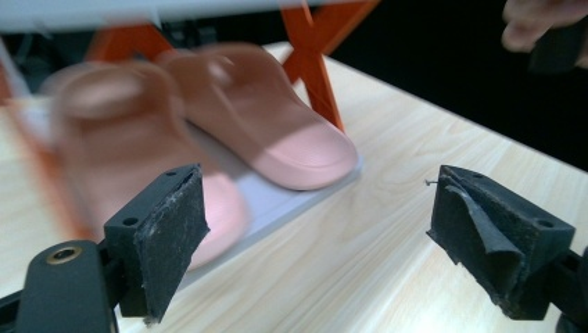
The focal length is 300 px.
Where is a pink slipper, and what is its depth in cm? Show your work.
Pixel: (246, 107)
Edges: (195, 53), (327, 185)
Apparent size = sqrt((327 - 195)^2 + (185 - 53)^2) = 187 px
True size: about 17.8 cm
Depth = focal length * true size / apparent size = 300 * 17.8 / 187 = 28.6 cm
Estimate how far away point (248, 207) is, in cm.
24.0
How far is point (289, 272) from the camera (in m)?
0.211
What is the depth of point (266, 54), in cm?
31.2
